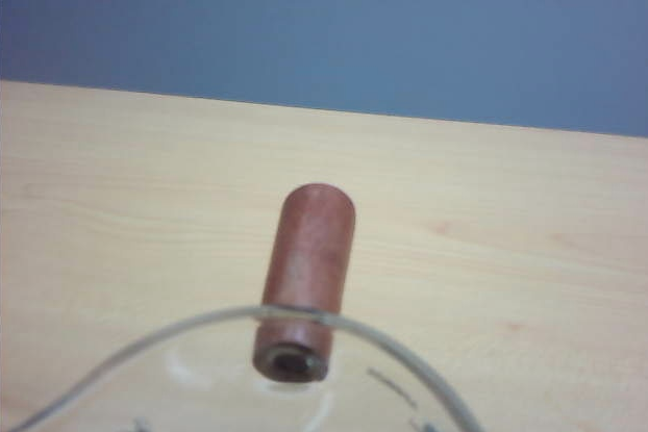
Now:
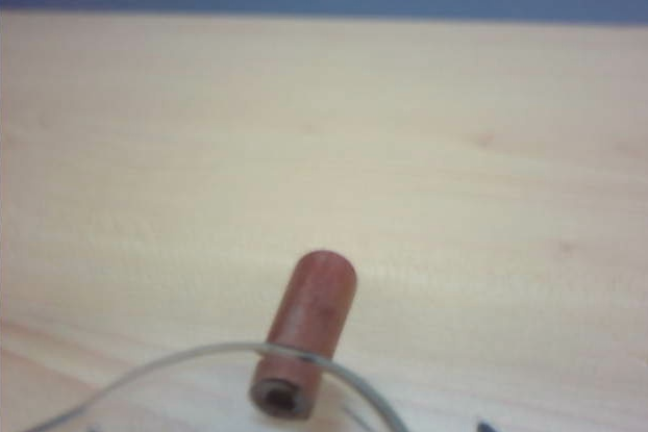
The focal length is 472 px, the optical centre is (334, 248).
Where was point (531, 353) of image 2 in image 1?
[487, 424]
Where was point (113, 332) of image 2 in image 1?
[103, 405]
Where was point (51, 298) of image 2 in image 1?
[41, 371]
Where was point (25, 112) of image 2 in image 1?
[10, 184]
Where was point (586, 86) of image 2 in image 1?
[526, 180]
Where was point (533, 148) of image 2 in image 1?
[484, 235]
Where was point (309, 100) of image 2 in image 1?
[285, 182]
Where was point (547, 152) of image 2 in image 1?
[495, 239]
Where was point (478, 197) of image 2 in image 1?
[438, 278]
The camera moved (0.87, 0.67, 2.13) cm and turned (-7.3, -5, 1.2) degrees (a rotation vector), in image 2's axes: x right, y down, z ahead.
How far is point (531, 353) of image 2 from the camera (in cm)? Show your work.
Match in image 1: (487, 424)
Lens distortion: small
Corrected for the turn = (487, 424) rotated by (7.3, 5, -1.2) degrees = (530, 359)
Disparity in y = 359 - 353 = 6 px, too small to triangulate
Estimated depth ≈ 14.8 cm
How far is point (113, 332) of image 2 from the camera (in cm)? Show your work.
Match in image 1: (103, 405)
Lens distortion: small
Corrected for the turn = (103, 405) rotated by (7.3, 5, -1.2) degrees = (161, 340)
Disparity in x = 161 - 113 = 48 px
Pixels from centre = 161 - 334 = -173 px
Depth = (focal length × move right - pixels from centre × move ahead) / disparity = (472 × 0.87 - (-173) × 2.13) / 48 = (410.64 - (-368.49)) / 48 = 779.13 / 48 = 16.2 cm
